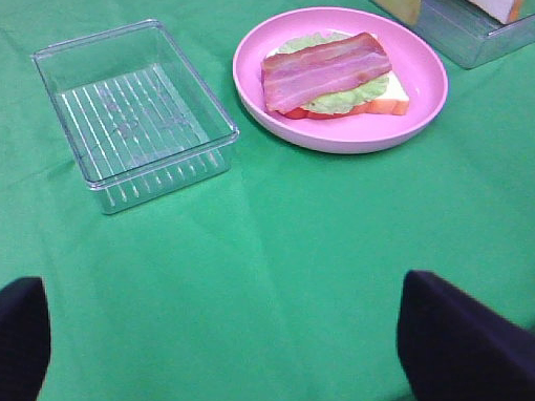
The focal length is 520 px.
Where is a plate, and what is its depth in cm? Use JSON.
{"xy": [363, 133], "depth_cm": 49.7}
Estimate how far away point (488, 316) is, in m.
0.096
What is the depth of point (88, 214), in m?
0.439
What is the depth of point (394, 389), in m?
0.350
